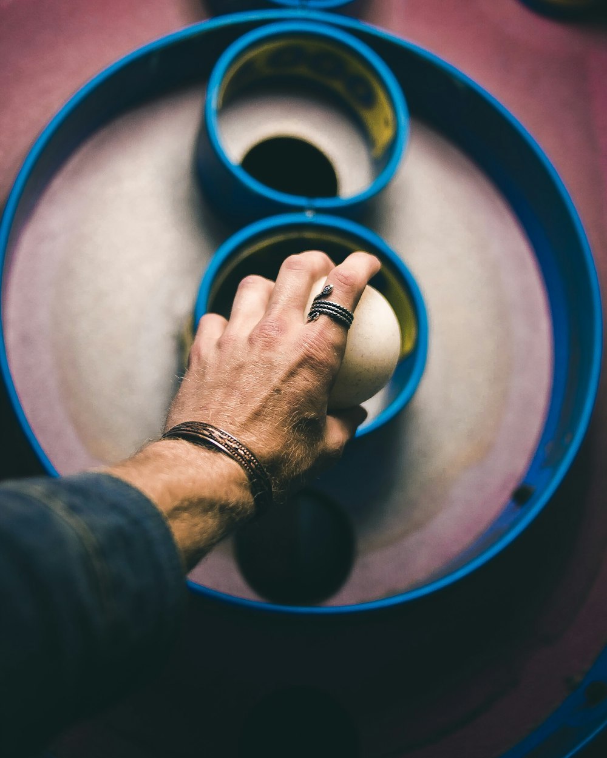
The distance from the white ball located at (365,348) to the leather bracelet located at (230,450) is 16.0 centimeters.
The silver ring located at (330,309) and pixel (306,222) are 20.5 centimeters apart.
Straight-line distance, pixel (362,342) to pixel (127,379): 23.1 centimeters.
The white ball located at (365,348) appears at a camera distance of 55.0 centimeters.
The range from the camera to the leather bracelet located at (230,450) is 42.2 centimeters.
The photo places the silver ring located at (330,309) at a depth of 48.0 centimeters.
